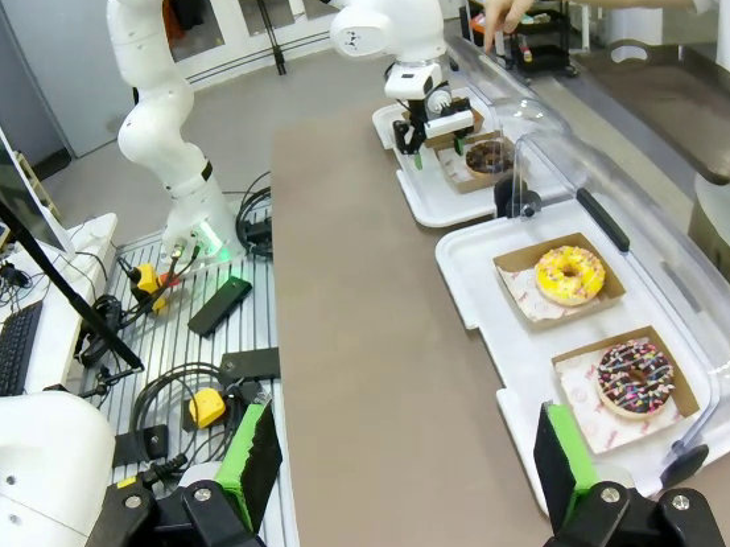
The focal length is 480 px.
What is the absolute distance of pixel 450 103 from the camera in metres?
0.723

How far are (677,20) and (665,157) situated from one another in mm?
2857

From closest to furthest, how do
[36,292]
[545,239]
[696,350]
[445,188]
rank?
[696,350] < [545,239] < [445,188] < [36,292]

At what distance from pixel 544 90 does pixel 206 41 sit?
115.12 inches

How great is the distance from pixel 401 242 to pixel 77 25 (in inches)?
160.81

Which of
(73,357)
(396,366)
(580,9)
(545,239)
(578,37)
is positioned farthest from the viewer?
(578,37)

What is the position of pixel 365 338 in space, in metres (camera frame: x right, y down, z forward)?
(0.000, 0.089, 0.651)

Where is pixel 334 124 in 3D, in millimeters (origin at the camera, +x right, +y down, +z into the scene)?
(-74, -356, 1111)

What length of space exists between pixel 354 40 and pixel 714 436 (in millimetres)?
728

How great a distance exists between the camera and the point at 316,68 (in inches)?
146.97

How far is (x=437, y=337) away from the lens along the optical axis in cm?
62.4

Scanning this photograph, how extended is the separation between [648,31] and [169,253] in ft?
10.728

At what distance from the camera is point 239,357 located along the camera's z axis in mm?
847

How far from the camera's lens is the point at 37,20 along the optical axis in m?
3.042

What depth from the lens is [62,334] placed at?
0.935 metres

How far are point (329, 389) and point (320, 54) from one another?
3.977 metres

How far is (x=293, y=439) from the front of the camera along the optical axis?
0.563 meters

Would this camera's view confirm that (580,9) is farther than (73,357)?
Yes

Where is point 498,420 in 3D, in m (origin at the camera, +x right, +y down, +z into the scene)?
(0.153, 0.170, 0.521)

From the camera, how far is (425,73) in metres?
0.696

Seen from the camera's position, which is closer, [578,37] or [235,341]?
[235,341]

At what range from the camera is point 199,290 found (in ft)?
3.355

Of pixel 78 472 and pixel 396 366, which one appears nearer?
pixel 78 472
